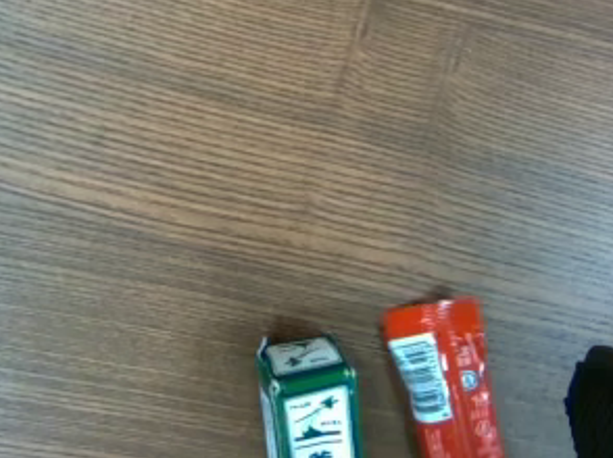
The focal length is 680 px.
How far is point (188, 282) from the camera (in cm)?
24.2
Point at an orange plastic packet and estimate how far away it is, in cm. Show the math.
Location: (434, 332)
Endpoints: (415, 421), (493, 406)
Size in pixels = √((493 − 415)² + (421 − 406)²) = 79 px
Real size ≈ 3.0 cm
Depth = focal length × real size / size in pixels = 680 × 3.0 / 79 = 25.8 cm
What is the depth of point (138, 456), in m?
0.248
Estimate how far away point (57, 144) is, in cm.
23.2
